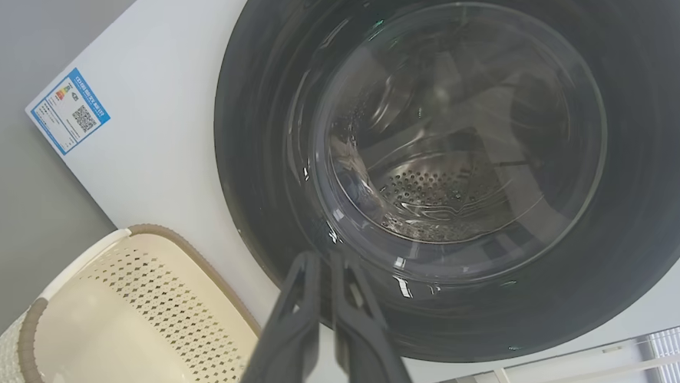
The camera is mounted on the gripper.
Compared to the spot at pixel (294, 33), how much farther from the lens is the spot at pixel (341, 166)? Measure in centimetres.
Measured from the camera, the spot at pixel (341, 166) sits behind the spot at pixel (294, 33) by 8.9 centimetres.
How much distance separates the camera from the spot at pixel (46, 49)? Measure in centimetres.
The spot at pixel (46, 49) is at a depth of 53.7 centimetres.
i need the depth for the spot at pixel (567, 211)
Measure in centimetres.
The spot at pixel (567, 211) has a depth from the camera of 37.2 centimetres.
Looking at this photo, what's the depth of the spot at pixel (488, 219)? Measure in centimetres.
The depth of the spot at pixel (488, 219) is 41.8 centimetres.
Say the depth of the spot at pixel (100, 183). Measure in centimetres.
The spot at pixel (100, 183) appears at a camera distance of 47.3 centimetres.
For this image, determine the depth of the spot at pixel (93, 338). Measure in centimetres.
The photo places the spot at pixel (93, 338) at a depth of 43.5 centimetres.
